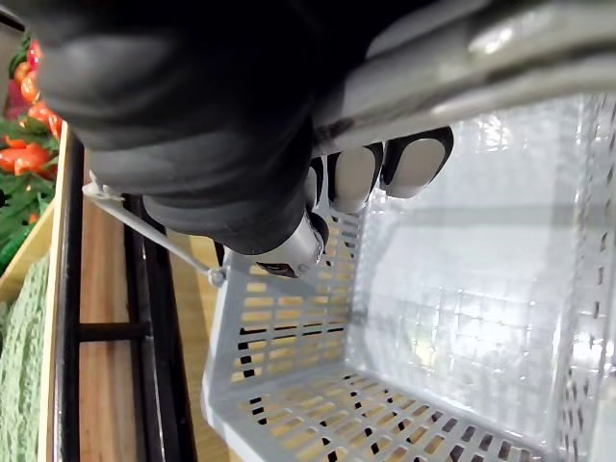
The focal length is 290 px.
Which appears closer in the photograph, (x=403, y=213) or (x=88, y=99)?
(x=88, y=99)

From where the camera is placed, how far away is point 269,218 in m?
0.07

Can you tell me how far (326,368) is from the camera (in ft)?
1.12

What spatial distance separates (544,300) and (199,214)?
295mm

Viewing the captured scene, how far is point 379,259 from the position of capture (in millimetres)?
352

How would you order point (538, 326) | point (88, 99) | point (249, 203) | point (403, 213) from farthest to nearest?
1. point (403, 213)
2. point (538, 326)
3. point (249, 203)
4. point (88, 99)

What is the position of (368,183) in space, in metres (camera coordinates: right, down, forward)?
(0.024, -0.020, 0.101)

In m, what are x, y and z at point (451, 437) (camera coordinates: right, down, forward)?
(0.126, 0.163, 0.240)

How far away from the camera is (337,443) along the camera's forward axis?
0.23 metres

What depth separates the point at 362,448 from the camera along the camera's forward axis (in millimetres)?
227

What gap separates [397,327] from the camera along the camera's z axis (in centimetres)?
32.8

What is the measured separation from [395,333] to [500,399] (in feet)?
0.36

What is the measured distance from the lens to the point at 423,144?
0.09 m

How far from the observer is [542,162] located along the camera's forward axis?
256 millimetres

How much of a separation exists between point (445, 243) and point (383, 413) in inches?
7.04

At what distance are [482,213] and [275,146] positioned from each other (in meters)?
0.29

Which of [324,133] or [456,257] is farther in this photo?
[456,257]

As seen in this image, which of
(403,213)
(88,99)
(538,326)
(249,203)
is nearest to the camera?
(88,99)

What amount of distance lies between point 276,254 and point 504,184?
0.28 meters

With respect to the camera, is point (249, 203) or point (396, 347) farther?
point (396, 347)

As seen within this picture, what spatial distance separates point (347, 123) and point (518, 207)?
0.27 m

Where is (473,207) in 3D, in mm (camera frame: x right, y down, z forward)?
(173, -35, 290)

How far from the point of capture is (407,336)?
320mm
